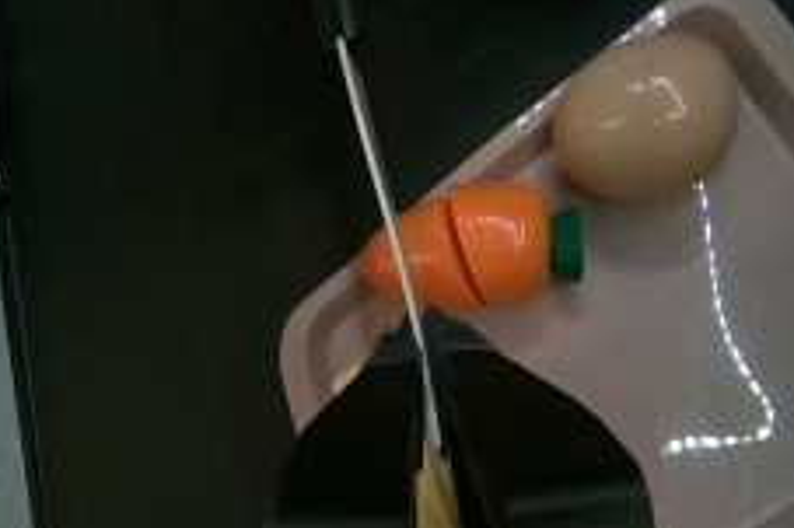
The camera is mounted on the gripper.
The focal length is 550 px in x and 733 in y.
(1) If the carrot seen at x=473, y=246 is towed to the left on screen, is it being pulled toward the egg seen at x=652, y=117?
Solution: no
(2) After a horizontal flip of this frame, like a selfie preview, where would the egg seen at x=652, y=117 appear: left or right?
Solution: left
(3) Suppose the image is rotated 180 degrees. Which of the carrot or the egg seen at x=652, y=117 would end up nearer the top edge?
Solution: the carrot
